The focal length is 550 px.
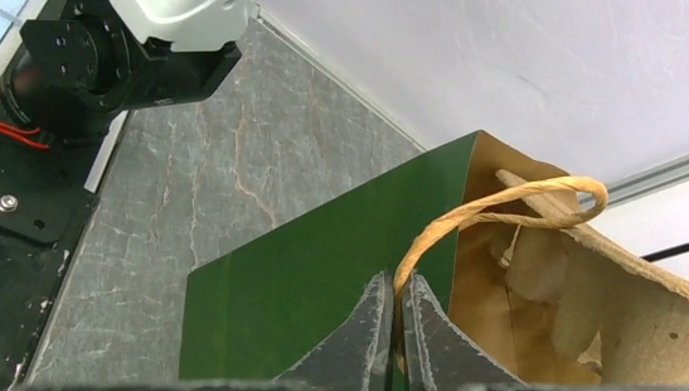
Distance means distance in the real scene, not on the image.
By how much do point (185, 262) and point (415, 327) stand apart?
1.183ft

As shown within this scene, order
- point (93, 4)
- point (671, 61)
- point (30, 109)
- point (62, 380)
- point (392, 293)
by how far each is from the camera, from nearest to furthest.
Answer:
point (392, 293)
point (93, 4)
point (62, 380)
point (30, 109)
point (671, 61)

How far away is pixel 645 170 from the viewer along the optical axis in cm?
85.5

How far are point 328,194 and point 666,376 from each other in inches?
17.92

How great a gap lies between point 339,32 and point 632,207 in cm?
57.2

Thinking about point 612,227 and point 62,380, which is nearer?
point 62,380

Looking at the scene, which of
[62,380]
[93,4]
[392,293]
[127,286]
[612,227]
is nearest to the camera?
[392,293]

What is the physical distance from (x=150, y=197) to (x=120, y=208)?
0.085 ft

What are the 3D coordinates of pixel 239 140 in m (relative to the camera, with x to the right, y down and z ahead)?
(-0.095, -0.050, 0.524)

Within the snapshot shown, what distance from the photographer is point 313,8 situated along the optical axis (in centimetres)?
68.3

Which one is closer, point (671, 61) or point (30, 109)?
point (30, 109)

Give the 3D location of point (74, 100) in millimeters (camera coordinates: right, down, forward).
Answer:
(-163, -58, 355)

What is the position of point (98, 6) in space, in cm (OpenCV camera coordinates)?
(-12.6, -9.7, 30.2)

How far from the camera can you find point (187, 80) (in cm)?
33.1

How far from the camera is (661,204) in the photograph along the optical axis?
841 millimetres

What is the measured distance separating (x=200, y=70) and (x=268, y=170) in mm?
207

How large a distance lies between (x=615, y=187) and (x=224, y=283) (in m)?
0.752

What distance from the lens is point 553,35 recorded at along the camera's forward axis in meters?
0.675

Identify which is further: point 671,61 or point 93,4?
point 671,61

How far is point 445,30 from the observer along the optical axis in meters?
0.690

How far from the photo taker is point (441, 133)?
83.9 centimetres

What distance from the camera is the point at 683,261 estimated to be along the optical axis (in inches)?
30.54

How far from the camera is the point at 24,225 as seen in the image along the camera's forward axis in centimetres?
35.8
